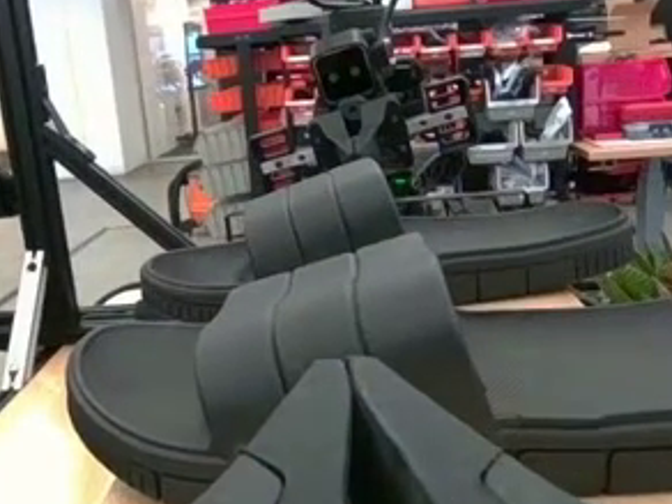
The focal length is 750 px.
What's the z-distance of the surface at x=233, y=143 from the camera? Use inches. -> 112.4 inches
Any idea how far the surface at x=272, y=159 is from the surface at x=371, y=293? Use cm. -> 41.8 centimeters
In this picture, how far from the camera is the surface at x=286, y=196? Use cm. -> 39.0 centimeters
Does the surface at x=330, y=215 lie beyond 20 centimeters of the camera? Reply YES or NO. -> YES
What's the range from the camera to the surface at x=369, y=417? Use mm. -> 85 millimeters
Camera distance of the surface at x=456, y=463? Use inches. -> 2.8 inches
